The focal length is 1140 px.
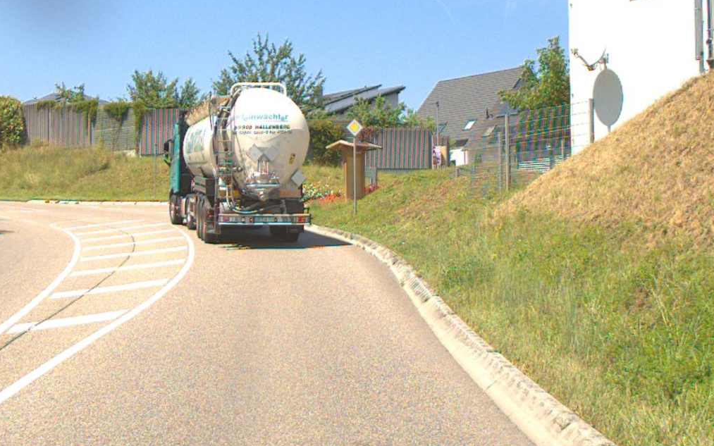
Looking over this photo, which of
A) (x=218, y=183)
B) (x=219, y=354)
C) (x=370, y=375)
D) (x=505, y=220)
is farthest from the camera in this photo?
(x=218, y=183)

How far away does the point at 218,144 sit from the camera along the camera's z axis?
88.5 ft

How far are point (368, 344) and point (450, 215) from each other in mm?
14054

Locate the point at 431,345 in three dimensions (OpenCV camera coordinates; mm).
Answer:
(758, 1201, 11860)

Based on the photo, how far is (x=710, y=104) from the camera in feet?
47.1

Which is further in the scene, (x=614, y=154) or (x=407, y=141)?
(x=407, y=141)

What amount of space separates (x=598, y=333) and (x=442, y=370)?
5.03 feet

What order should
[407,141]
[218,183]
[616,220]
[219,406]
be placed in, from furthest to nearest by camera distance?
[407,141], [218,183], [616,220], [219,406]

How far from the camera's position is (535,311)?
11263 mm

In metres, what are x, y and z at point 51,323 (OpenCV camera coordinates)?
(-3.53, 1.11, 12.95)

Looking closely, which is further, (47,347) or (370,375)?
(47,347)

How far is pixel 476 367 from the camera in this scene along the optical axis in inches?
399

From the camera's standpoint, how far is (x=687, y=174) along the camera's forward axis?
41.7 ft

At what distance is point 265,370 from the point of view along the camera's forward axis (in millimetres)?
10012

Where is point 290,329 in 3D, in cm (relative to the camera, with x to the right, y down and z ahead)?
(-75, 115, 1297)

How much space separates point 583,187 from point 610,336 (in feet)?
23.7

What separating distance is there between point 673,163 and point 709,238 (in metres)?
3.11

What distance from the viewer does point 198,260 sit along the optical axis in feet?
79.6

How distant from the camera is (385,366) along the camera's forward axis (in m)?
10.4

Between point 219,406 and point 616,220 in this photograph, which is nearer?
point 219,406

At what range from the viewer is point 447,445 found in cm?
718

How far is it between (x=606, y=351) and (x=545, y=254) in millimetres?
5285

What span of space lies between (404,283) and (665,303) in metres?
8.77
